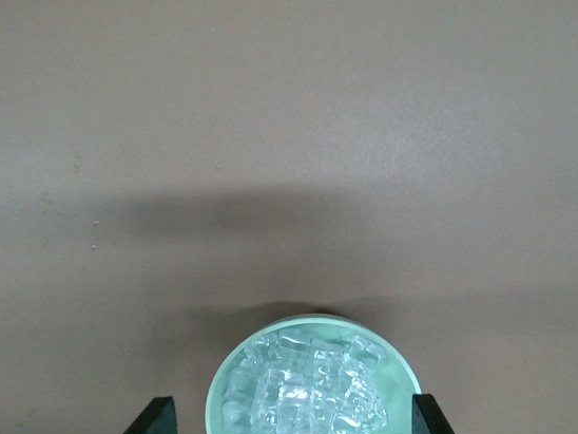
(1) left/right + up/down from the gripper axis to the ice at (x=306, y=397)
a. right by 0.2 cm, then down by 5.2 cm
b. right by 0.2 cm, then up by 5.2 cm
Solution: a.
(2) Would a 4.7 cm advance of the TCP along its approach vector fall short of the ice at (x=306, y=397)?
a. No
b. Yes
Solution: b.
